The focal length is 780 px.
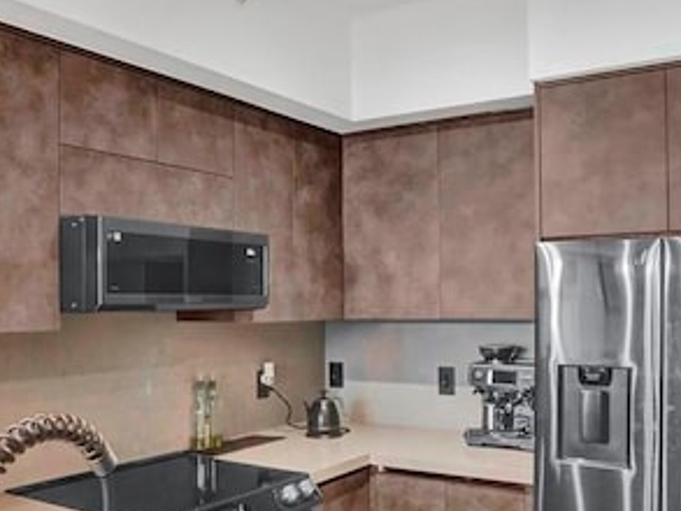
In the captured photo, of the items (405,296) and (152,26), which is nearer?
(152,26)

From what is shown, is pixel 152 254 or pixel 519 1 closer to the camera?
pixel 152 254

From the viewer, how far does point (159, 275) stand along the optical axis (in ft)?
7.87

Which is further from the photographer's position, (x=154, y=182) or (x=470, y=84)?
(x=470, y=84)

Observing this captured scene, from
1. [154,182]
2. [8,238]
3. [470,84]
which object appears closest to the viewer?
[8,238]

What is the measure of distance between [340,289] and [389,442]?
2.30 ft

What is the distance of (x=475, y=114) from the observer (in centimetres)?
317

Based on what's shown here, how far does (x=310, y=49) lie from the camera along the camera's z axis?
304cm

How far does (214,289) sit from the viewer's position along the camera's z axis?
104 inches

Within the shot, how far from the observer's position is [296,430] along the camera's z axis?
11.3ft

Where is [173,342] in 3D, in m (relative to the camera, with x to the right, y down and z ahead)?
(-0.66, 0.35, 3.04)

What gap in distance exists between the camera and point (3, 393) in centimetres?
238

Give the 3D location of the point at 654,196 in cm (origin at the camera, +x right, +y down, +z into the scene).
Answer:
(96, -18, 245)

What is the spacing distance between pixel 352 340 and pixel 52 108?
196 cm

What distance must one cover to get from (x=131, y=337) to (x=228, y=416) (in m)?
0.62

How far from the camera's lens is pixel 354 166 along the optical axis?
3.47 metres

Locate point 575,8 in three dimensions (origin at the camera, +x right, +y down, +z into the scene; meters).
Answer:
(0.75, -0.79, 2.60)

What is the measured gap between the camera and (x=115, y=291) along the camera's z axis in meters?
2.23

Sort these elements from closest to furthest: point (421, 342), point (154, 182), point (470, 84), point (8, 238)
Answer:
1. point (8, 238)
2. point (154, 182)
3. point (470, 84)
4. point (421, 342)

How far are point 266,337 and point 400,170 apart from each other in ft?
3.11

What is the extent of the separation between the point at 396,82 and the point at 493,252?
0.78 m

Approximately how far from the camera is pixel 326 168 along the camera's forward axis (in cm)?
341

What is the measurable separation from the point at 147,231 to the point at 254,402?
1277 mm
